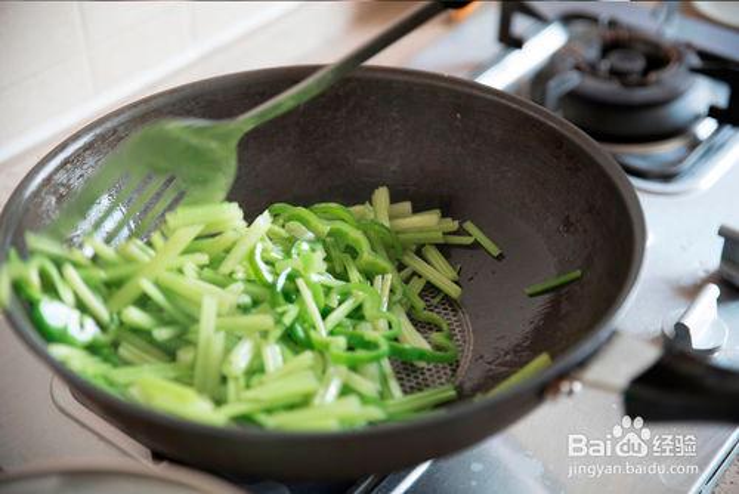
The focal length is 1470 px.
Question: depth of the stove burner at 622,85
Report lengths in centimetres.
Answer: 96.3 centimeters, roughly.

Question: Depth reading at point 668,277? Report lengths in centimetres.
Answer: 85.1 centimeters or so.

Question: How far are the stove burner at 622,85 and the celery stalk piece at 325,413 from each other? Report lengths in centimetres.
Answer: About 39.2 centimeters, straight-line.

